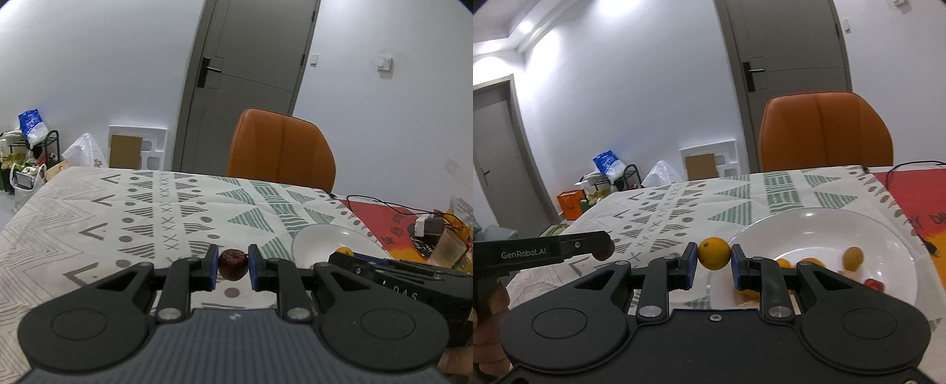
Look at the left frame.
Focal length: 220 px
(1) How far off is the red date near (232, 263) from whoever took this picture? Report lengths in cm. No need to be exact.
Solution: about 13 cm
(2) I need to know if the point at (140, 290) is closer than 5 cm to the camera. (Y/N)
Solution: N
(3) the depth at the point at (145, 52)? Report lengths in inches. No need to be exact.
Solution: about 49 in
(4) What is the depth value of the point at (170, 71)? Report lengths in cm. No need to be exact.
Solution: about 136 cm
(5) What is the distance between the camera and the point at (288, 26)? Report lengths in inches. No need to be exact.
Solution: about 53 in
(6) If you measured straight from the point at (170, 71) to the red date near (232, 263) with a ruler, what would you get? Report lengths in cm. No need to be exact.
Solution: about 163 cm
